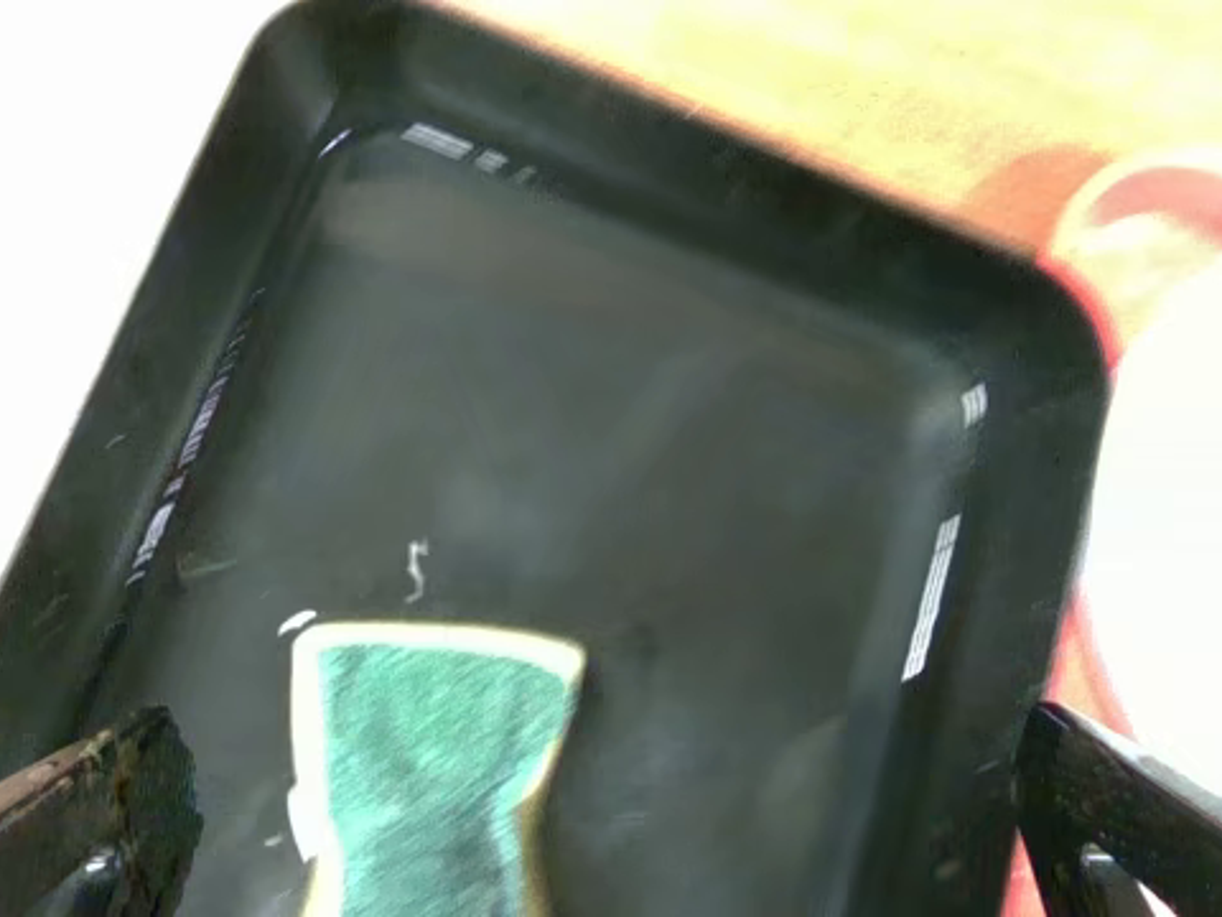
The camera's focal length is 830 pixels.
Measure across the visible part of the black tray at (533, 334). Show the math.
Actual size ≈ 18.9 cm
Edges: (91, 399), (1043, 673)
Size in the image = √((1043 − 91)² + (673 − 399)²) = 991 px
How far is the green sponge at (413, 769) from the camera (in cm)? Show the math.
Actual size ≈ 4.7 cm
Edges: (296, 769), (548, 769)
Size in the image = 548 − 296 = 252 px
Depth = focal length × actual size / size in the image = 830 × 4.7 / 252 = 15.5 cm
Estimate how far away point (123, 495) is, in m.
0.157
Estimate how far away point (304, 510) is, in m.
0.178
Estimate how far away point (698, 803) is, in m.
0.184
